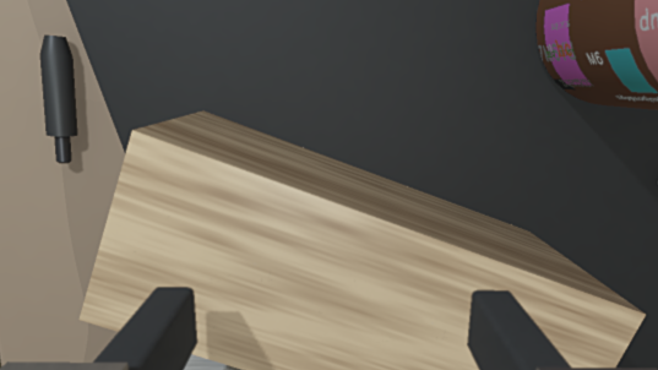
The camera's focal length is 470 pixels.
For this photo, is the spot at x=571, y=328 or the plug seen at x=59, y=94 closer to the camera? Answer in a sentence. Between the spot at x=571, y=328 and the plug seen at x=59, y=94, the one that comes first in depth is the spot at x=571, y=328.
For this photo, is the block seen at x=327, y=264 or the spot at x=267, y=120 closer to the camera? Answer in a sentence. Between the block seen at x=327, y=264 and the spot at x=267, y=120, the one that comes first in depth is the block seen at x=327, y=264.
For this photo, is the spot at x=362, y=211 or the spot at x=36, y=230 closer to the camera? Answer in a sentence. Between the spot at x=362, y=211 and the spot at x=36, y=230, the one that comes first in depth is the spot at x=362, y=211.
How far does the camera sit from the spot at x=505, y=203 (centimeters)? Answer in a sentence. The range from the camera to the spot at x=505, y=203 is 20.1 cm.
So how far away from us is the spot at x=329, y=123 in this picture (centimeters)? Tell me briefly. The depth of the spot at x=329, y=123 is 19.2 cm.
